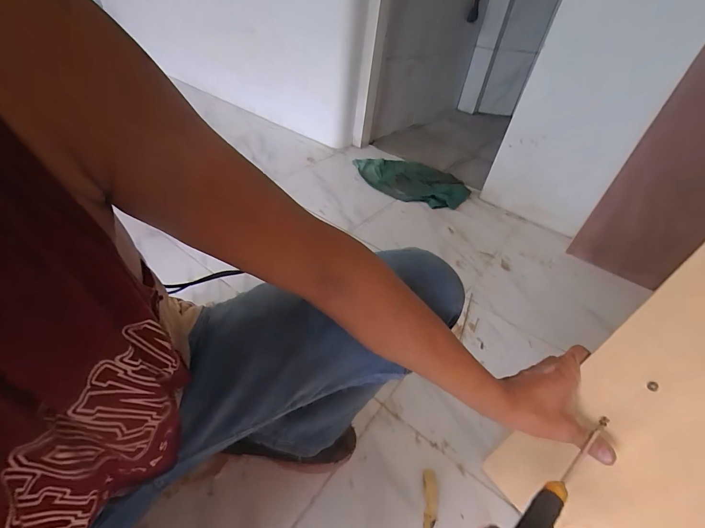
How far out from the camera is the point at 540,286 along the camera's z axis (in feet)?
3.322

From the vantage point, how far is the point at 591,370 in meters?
0.392

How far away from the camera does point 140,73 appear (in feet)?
0.584

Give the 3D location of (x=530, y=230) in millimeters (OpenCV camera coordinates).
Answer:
(657, -122, 1247)

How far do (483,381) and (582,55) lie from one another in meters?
1.503

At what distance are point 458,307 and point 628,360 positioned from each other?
177 millimetres

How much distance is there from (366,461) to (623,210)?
104.8cm

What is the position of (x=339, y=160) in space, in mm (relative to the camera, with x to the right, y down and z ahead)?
(-58, -472, 1551)

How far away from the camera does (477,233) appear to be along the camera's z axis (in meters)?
1.210

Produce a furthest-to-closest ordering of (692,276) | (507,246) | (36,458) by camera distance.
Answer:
1. (507,246)
2. (692,276)
3. (36,458)

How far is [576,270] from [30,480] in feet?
4.053

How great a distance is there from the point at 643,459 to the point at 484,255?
2.598 ft

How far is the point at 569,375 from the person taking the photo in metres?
0.384

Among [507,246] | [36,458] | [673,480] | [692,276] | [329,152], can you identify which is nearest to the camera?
[36,458]

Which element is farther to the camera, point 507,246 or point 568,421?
point 507,246

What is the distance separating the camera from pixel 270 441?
50.7 cm

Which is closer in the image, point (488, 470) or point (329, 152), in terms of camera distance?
point (488, 470)

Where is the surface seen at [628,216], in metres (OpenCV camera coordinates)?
(0.838, -0.145, 1.031)

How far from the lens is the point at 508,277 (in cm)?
104.6

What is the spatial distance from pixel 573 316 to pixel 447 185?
74.4 centimetres

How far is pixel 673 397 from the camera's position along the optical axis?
1.090 feet

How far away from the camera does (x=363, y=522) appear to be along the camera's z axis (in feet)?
1.747

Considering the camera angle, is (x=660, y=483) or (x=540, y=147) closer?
(x=660, y=483)
